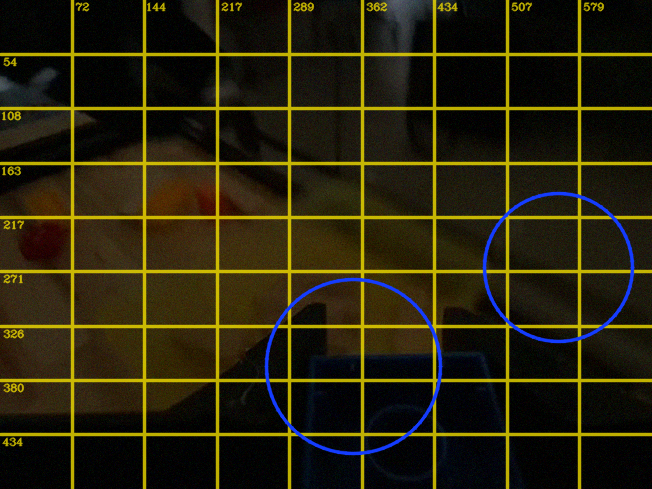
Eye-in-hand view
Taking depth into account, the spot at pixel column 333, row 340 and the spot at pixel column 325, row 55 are 359.8 centimeters apart.
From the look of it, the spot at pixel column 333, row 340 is 34.8 centimeters from the camera.
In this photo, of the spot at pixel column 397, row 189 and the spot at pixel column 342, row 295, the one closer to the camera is the spot at pixel column 342, row 295.
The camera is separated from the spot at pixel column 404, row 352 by 35.1 centimeters.
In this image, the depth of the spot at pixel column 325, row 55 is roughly 356.7 centimeters.
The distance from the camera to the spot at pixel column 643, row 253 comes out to 174.2 centimeters.
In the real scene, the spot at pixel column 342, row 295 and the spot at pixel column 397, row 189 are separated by 176.4 centimeters, point to point.
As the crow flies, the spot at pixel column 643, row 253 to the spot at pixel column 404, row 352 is 186.7 centimeters.
